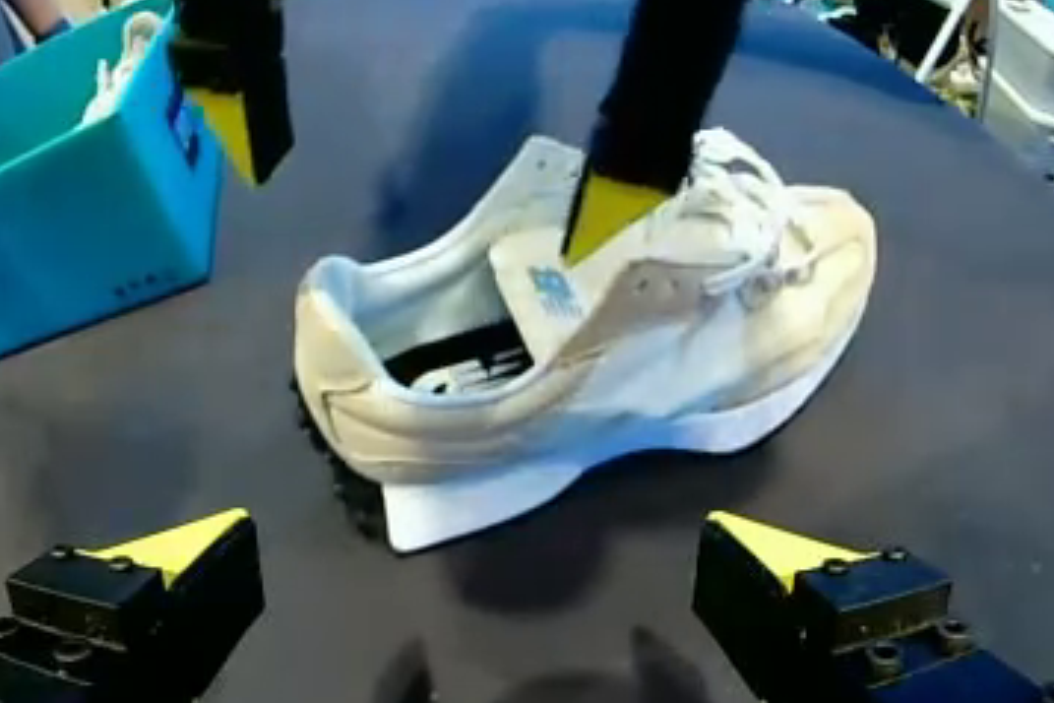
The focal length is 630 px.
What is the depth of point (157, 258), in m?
0.379
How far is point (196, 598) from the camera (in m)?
0.073
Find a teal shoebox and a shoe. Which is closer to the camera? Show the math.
Teal shoebox: at (31, 225), depth: about 33.0 cm
Shoe: at (476, 367), depth: about 26.7 cm
Compare the depths: 26.7 < 33.0
Closer to the camera: shoe
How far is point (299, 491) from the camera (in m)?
0.282
